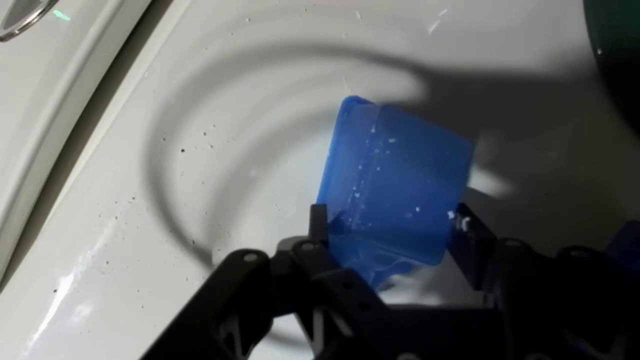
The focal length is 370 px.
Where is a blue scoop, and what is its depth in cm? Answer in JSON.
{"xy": [400, 175], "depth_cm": 14.7}
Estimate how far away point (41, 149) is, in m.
0.181
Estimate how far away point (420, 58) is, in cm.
20.2
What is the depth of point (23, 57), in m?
0.203
